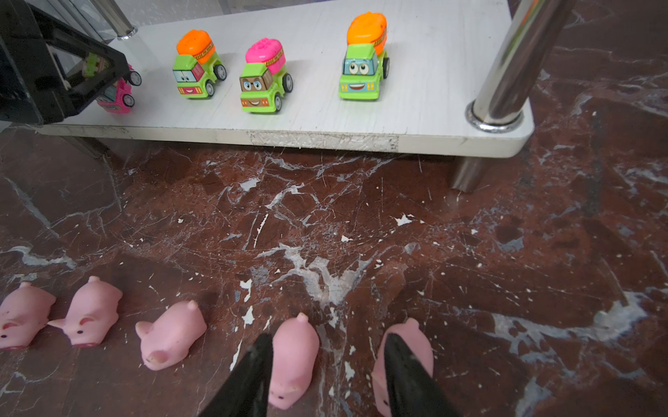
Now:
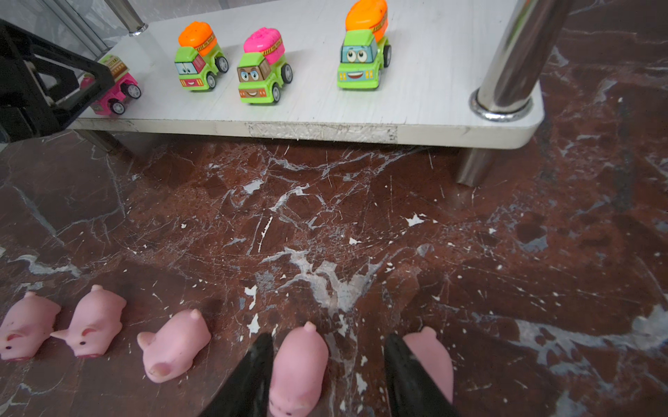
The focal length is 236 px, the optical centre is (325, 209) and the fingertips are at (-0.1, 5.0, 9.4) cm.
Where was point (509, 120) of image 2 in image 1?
[502, 131]
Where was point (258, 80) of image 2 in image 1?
[261, 89]
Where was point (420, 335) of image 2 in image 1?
[404, 326]
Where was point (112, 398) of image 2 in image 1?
[108, 386]
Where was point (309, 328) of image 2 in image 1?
[301, 319]
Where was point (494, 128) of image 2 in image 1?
[490, 139]
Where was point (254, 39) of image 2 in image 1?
[256, 50]
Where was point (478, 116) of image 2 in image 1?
[474, 127]
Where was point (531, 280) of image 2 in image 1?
[507, 277]
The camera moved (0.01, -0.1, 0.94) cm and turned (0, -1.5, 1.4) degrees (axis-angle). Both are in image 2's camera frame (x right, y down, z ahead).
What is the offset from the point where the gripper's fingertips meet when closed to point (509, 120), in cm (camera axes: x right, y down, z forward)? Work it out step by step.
Match in image 1: (502, 131)
Lens distortion: small
With the camera's turn undone = (502, 131) rotated by (0, 1.5, -1.4) degrees = (510, 125)
Shift in y = 125 - 120 = 5 px, too small to triangulate
Depth ≈ 13.0 cm
Right of the camera ≈ 10.2 cm
Down from the camera ≈ -4.7 cm
From the fingertips = (right, down, depth) - fingertips = (10.2, -4.7, 13.0) - (-0.1, 5.0, 9.4) = (10.3, -9.7, 3.6) cm
Between the fingers? no
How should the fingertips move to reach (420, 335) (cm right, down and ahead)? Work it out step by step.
Match in image 1: (404, 326)
Lens distortion: small
With the camera's turn undone = (404, 326) rotated by (0, 1.5, -1.4) degrees = (414, 325)
Shift in y = 325 - 335 = -10 px
Pixels from centre = 325 - 209 = 116 px
Depth = (focal length · move down - pixels from centre · move ahead) / shift = (236 · (-0.1) - 116 · 0.94) / (-10) = (-23.6 - 109.04) / (-10) = -132.64 / (-10) = 13.3 cm
Right of the camera ≈ 5.4 cm
Down from the camera ≈ 6.7 cm
From the fingertips = (right, down, depth) - fingertips = (5.4, 6.7, 13.3) - (-0.1, 5.0, 9.4) = (5.5, 1.7, 3.9) cm
Between the fingers? no
